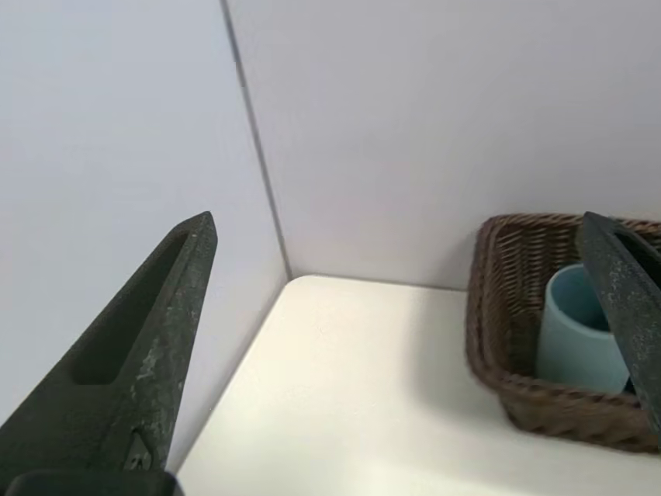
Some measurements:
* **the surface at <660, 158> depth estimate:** 0.388m.
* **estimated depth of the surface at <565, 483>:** 0.363m.
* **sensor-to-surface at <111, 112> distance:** 0.330m.
